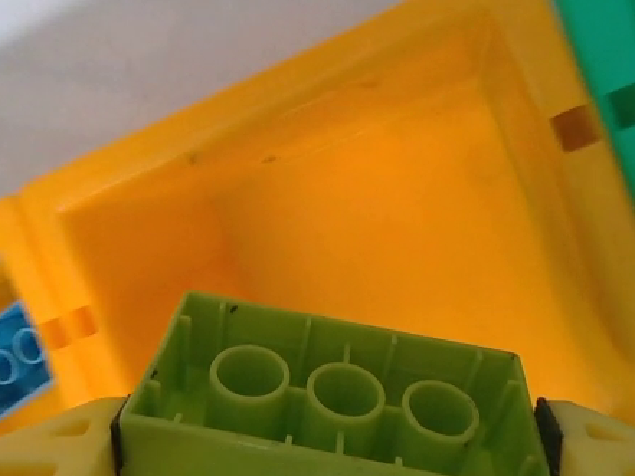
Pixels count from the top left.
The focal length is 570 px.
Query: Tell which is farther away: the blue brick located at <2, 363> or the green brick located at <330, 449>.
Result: The blue brick is more distant.
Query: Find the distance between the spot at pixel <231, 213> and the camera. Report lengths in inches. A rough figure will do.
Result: The spot at pixel <231, 213> sits about 8 in away.
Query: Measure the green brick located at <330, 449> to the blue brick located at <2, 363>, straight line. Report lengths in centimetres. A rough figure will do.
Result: Straight line: 17 cm.
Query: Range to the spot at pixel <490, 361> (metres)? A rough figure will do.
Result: Close to 0.09 m.
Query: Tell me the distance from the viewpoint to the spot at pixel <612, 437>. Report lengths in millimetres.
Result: It's roughly 78 mm from the lens.
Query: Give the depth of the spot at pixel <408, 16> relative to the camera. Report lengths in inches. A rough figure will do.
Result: It's roughly 4 in from the lens.
